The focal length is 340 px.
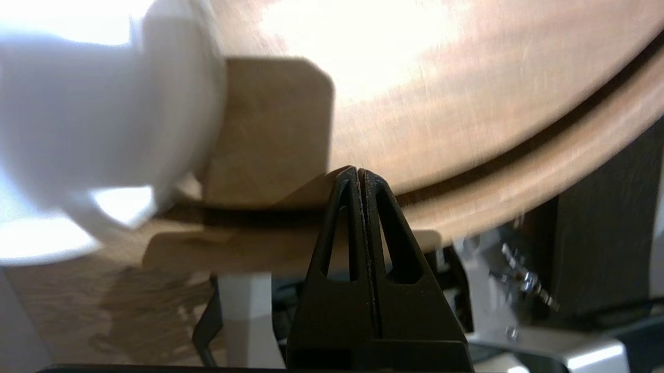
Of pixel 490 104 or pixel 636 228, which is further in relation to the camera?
pixel 636 228

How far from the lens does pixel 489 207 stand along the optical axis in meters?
0.135

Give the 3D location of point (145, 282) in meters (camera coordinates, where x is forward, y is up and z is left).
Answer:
(0.778, -0.212, 0.437)

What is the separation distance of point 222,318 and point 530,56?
55.1 centimetres

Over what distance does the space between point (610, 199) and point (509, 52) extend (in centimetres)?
61.5

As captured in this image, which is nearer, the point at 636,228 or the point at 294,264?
the point at 294,264

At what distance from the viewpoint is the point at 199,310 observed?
814 mm

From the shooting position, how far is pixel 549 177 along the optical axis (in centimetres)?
13.2

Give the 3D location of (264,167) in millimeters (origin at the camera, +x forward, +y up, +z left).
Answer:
(129, 9, 27)

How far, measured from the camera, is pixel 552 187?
133mm

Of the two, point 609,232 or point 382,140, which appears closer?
point 382,140

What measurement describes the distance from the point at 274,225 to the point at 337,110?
2.04 inches

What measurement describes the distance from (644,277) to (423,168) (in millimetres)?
630

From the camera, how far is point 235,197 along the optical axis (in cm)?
13.3

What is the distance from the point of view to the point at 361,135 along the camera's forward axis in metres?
0.129

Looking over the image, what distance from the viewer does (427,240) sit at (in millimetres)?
135

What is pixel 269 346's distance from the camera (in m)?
0.539
